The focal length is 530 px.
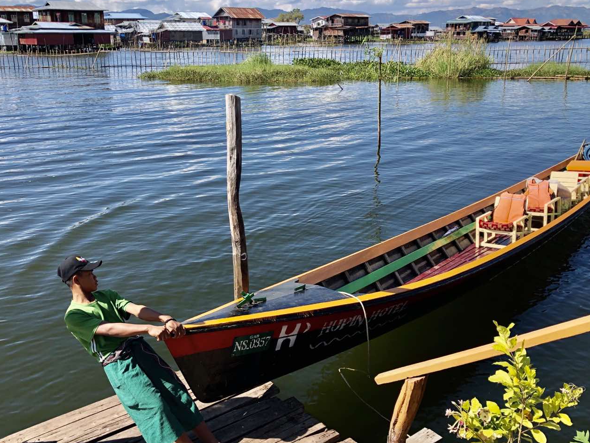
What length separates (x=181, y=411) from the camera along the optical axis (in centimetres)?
467

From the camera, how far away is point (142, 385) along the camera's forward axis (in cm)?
445

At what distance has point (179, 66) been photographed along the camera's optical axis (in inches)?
1756

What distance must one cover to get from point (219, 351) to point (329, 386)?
2.53 metres

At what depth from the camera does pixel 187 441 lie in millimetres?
4595

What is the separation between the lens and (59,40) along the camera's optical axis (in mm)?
66466

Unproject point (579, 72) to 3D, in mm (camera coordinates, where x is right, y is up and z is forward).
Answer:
(21591, 11329, 40988)

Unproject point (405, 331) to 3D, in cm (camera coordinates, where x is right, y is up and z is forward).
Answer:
(172, -171, 841)

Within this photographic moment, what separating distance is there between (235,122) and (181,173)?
10.4 meters

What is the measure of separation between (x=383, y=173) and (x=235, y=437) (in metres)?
13.1

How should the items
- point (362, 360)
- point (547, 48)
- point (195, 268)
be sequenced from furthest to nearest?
point (547, 48)
point (195, 268)
point (362, 360)

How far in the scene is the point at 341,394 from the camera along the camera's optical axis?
7063mm

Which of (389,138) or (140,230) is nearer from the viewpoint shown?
(140,230)

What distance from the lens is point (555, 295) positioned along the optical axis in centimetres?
956

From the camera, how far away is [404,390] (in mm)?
4006

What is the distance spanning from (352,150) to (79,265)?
1660cm

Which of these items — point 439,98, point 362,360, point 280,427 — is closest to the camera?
point 280,427

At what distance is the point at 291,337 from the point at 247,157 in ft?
45.3

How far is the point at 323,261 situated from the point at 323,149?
10.3 m

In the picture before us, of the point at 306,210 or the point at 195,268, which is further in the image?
the point at 306,210

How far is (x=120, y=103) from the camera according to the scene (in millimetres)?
31218

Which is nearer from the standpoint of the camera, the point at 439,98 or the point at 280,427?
the point at 280,427

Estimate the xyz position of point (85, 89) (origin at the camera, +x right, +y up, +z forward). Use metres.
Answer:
(-14.97, 9.44, 37.08)
